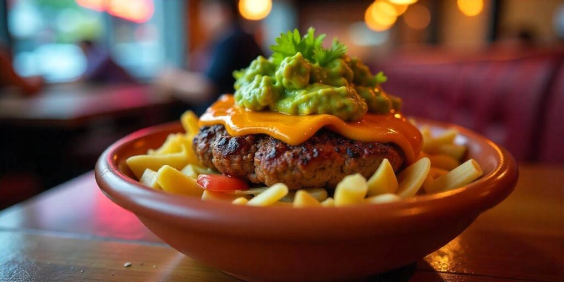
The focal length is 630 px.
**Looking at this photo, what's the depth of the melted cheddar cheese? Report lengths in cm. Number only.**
30.3

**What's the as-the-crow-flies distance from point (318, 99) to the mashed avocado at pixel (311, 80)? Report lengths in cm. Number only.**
2.4

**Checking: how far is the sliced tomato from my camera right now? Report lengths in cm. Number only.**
32.1

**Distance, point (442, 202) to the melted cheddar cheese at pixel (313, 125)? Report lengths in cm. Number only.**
7.7

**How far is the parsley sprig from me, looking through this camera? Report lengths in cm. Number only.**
35.0

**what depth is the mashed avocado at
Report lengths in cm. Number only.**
33.7

